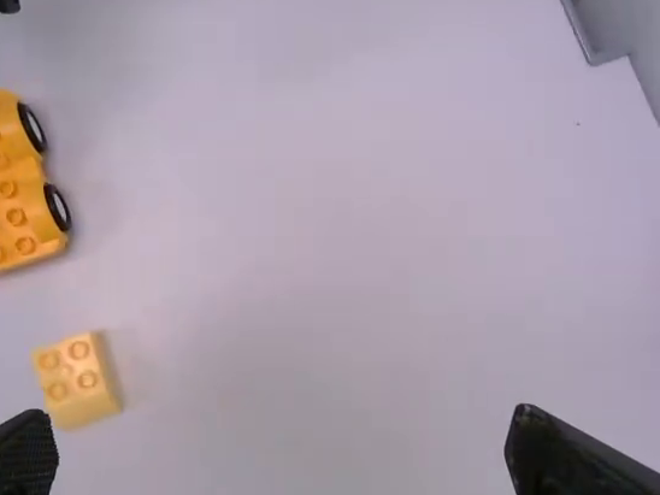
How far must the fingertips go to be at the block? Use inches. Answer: Approx. 7.1 inches
